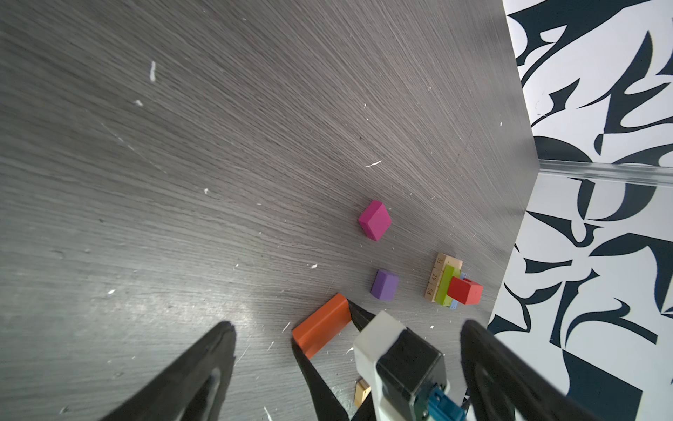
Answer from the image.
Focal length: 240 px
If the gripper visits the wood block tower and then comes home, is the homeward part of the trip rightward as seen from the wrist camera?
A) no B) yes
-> A) no
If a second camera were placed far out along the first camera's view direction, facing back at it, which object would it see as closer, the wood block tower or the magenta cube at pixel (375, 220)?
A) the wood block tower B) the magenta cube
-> A) the wood block tower
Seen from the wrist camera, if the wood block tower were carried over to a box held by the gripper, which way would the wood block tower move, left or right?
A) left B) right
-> A) left
